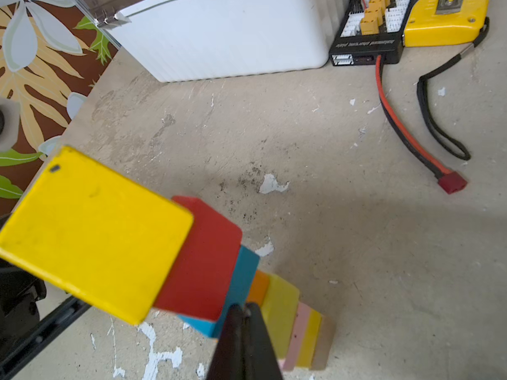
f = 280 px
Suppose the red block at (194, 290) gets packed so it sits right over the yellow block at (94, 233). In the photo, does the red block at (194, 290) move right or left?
Left.

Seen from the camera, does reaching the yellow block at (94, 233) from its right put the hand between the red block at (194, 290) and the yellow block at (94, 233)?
Yes.

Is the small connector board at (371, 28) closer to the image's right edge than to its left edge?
Yes.

